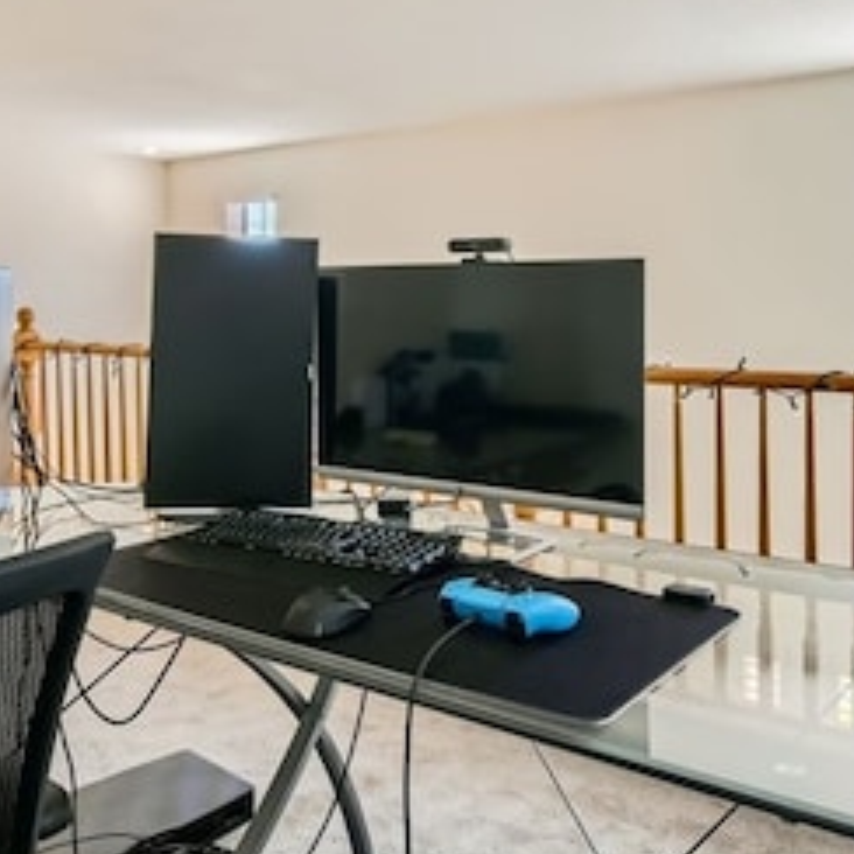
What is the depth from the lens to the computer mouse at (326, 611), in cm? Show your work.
Edge pixels: (281, 621), (372, 606)
Actual size across the view ≈ 11.9 cm
Size in the image = sqrt((372 - 281)^2 + (621 - 606)^2) = 92 px
Focal length ≈ 950 px
Depth = focal length * actual size / size in the image = 950 * 11.9 / 92 = 122.9 cm
